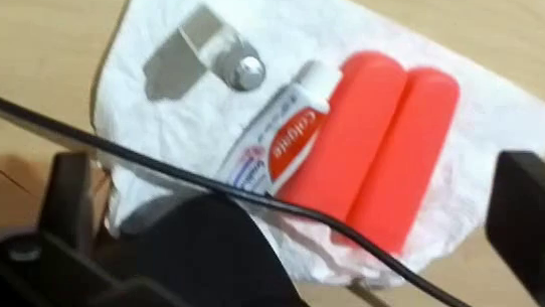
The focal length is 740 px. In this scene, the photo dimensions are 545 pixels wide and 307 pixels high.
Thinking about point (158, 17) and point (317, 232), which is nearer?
point (158, 17)

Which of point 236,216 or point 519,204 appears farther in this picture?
point 236,216

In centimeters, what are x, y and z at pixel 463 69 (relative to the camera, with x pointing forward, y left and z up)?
(45.4, -11.0, 5.0)

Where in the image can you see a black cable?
(133, 156)

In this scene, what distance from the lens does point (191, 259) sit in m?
0.41

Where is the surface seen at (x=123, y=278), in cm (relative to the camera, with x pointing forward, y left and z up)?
(40.0, 8.2, -6.8)

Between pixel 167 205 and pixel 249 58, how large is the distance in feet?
0.43

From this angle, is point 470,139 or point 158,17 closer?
point 158,17

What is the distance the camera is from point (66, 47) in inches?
14.81

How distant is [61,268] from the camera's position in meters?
0.11

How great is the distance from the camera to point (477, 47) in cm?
45.5

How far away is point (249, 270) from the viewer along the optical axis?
1.425 feet

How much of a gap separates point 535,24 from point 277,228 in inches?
7.66

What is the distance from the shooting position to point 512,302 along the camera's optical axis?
1.818ft

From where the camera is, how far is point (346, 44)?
1.392 ft

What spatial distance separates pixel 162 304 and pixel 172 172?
0.951 feet

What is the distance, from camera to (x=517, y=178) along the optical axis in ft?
0.53

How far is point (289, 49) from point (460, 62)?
10.6cm
